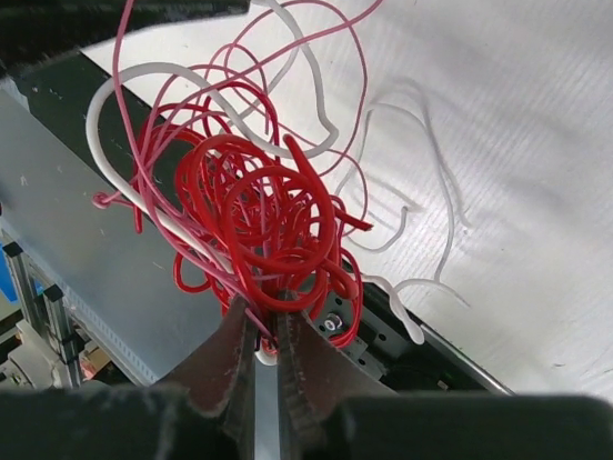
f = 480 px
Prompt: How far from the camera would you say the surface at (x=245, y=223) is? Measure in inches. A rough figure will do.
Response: Close to 6 inches.

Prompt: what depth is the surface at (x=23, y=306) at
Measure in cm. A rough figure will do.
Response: Roughly 93 centimeters.

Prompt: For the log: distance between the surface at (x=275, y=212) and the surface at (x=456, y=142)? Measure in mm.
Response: I'd say 144 millimeters.

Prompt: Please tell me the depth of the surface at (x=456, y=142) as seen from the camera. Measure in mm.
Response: Roughly 251 millimeters.

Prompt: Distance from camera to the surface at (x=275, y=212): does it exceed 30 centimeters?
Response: No.

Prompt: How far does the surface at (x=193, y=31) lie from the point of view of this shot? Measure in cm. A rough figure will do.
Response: 32 centimeters, roughly.

